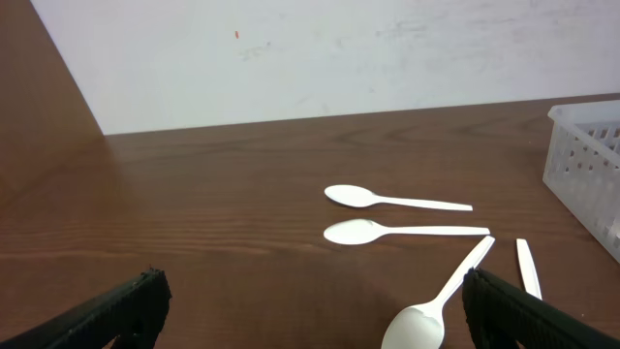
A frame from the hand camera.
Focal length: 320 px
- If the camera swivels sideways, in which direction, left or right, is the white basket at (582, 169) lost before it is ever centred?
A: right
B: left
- B
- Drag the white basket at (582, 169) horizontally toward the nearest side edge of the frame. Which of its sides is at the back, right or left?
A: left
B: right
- A
